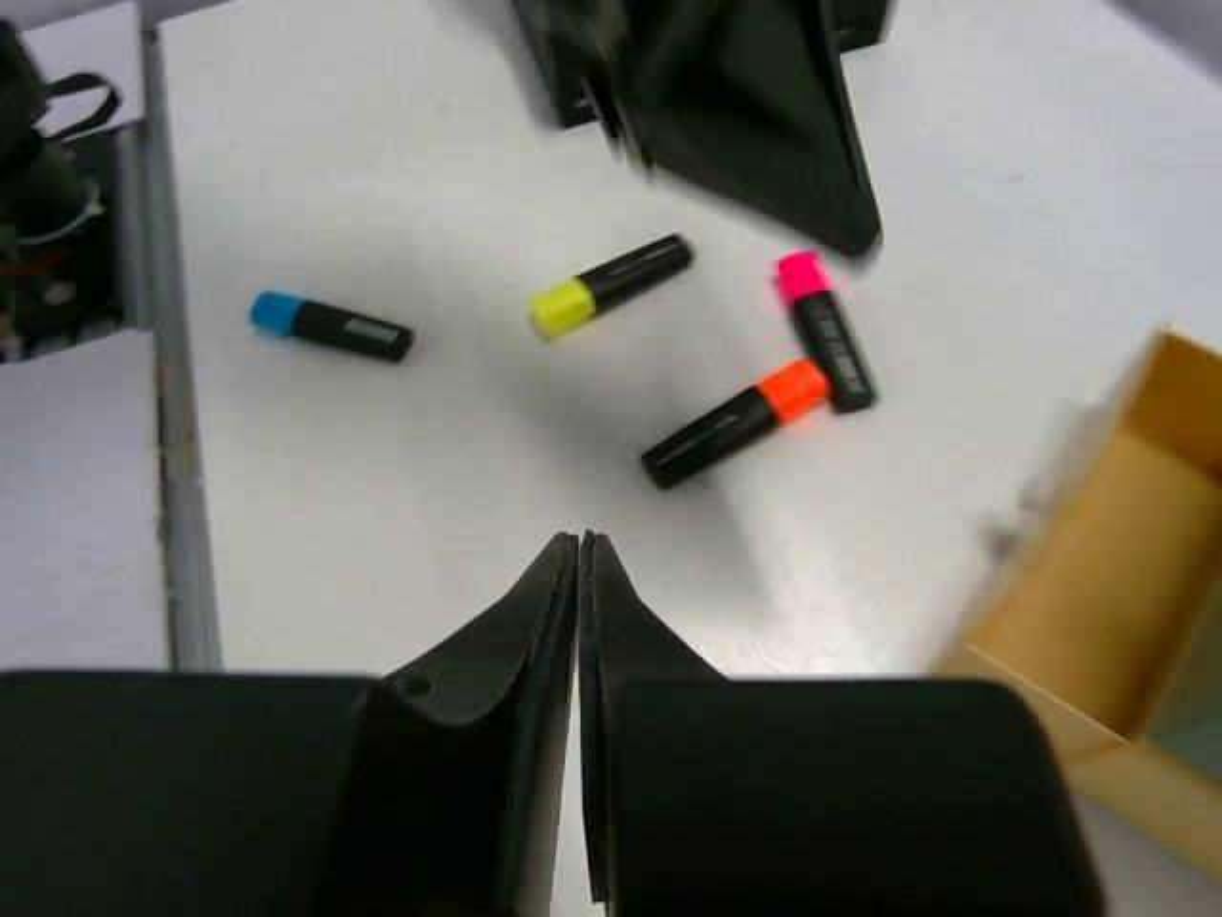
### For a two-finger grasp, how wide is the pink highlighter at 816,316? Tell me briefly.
Somewhere near 0.025 metres.

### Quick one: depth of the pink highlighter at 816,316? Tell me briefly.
0.415 metres, roughly.

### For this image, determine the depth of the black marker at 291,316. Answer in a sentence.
Its depth is about 0.455 metres.

